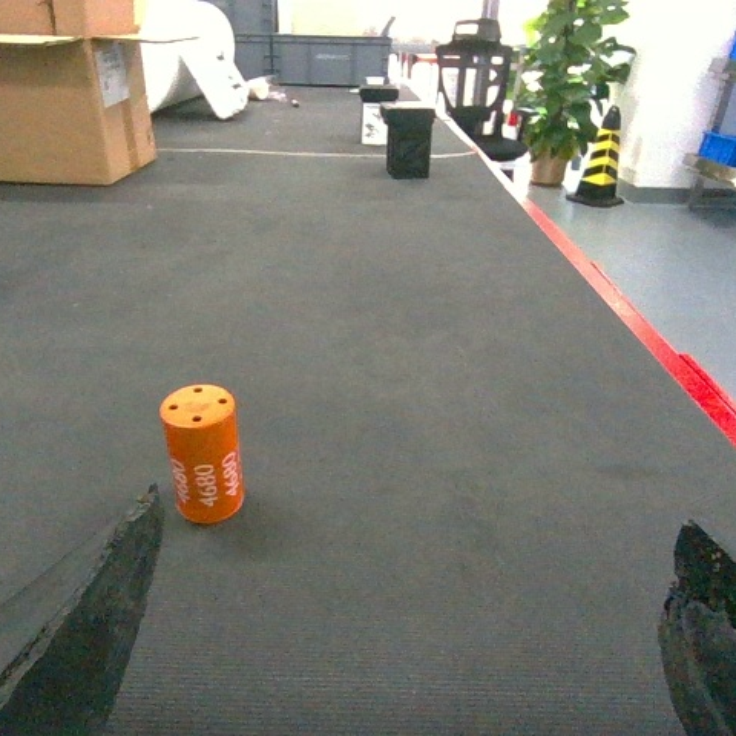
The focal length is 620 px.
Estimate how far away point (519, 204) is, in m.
1.100
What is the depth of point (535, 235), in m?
0.958
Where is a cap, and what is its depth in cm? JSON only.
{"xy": [200, 405], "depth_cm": 37.4}
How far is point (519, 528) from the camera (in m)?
0.402
